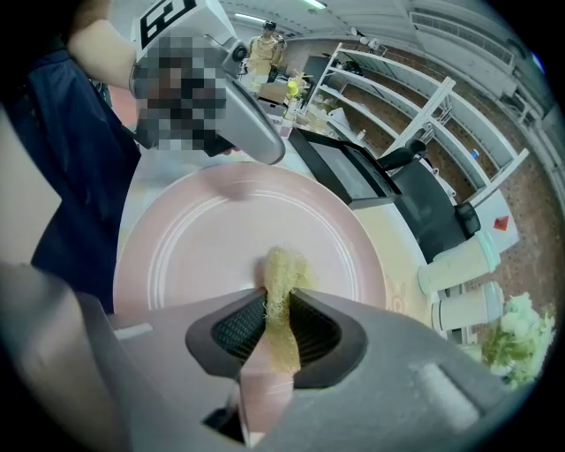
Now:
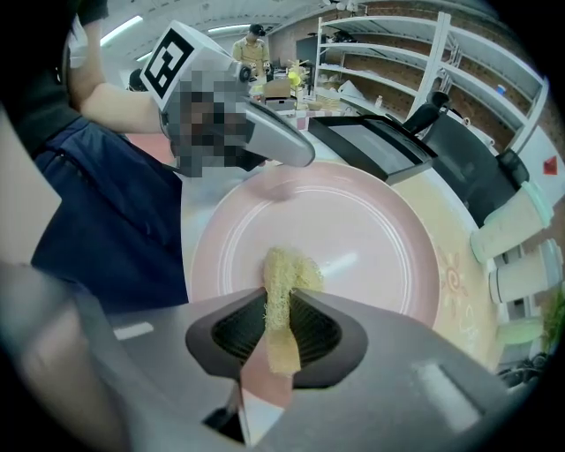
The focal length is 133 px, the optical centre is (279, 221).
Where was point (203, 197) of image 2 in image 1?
[156, 176]
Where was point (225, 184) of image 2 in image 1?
[184, 168]
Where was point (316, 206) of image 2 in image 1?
[274, 213]
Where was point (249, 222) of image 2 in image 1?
[197, 214]
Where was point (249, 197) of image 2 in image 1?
[204, 187]
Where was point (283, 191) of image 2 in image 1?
[243, 190]
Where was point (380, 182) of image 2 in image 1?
[342, 204]
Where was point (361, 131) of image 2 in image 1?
[336, 155]
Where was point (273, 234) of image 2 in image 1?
[220, 234]
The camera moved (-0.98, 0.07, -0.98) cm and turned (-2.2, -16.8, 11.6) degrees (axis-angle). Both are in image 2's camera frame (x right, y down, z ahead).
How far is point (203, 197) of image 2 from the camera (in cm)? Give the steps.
Match in image 1: (156, 176)
Lens distortion: too large to triangulate
Depth ≈ 18.3 cm
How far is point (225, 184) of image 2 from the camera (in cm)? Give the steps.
Match in image 1: (184, 168)
Lens distortion: too large to triangulate
Depth ≈ 19.6 cm
